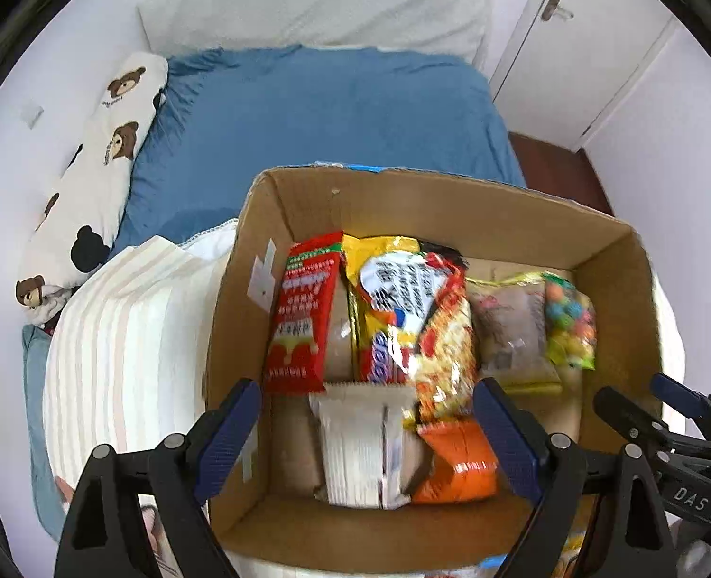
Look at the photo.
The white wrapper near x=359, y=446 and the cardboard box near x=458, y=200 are nineteen centimetres apart.
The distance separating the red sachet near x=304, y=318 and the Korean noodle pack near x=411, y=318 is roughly eight centimetres.
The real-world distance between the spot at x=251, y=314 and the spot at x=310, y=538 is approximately sixteen centimetres.
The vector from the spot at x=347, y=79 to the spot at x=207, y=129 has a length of fifty centimetres.
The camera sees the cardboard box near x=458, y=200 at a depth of twenty centimetres.
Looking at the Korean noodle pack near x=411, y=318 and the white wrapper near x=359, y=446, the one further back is the Korean noodle pack.
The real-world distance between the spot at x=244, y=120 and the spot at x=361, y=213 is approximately seventy-nine centimetres.
